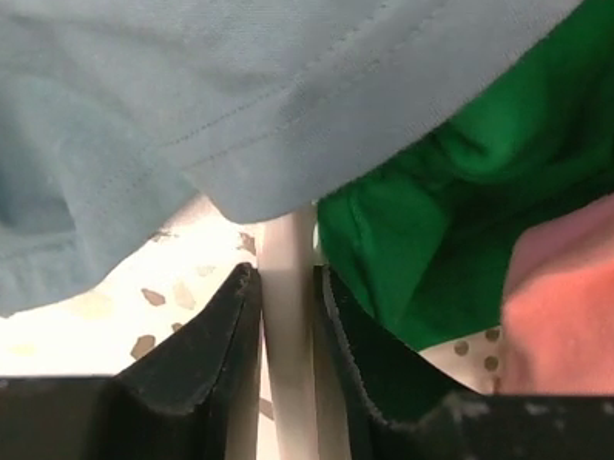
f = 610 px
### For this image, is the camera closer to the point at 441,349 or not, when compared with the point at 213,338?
no

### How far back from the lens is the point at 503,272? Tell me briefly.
About 19.3 centimeters.

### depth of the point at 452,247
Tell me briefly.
19.3 centimeters.

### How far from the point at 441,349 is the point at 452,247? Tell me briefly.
Somewhere around 4.6 centimeters.

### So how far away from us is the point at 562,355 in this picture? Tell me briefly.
Estimated at 15.3 centimeters.

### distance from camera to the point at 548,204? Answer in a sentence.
The camera is 18.6 centimeters from the point at 548,204.

